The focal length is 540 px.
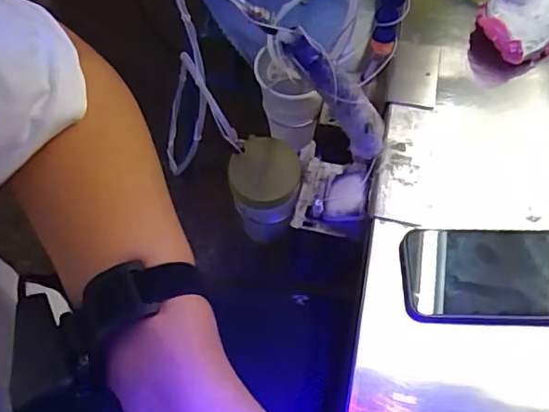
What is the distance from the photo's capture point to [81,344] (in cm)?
28.4

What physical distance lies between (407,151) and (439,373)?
0.231m

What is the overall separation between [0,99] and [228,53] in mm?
827

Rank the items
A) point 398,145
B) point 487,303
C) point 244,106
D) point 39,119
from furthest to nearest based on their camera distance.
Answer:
point 244,106 → point 398,145 → point 487,303 → point 39,119

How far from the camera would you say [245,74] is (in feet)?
3.615

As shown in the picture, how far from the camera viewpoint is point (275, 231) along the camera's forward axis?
2.015ft

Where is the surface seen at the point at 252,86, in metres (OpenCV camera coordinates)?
(-0.046, -0.249, 1.128)

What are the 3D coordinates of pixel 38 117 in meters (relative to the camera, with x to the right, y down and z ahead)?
(-0.132, -0.050, 0.302)

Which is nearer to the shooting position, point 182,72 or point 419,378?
point 419,378

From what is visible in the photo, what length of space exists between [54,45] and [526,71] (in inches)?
19.25

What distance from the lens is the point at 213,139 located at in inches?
52.63

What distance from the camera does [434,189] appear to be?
1.700ft

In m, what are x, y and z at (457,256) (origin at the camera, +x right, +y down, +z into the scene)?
(0.159, 0.043, 0.479)

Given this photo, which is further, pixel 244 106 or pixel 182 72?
pixel 244 106

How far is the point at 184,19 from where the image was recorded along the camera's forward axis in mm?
527

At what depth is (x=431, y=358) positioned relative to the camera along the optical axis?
1.873 feet

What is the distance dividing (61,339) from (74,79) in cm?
14.9

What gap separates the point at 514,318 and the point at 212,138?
984 millimetres

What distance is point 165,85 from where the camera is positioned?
48.58 inches

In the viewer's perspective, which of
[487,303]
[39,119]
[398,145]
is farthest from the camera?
[398,145]

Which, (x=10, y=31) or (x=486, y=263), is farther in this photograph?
(x=486, y=263)

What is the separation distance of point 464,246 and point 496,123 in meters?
0.149

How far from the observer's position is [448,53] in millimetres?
599
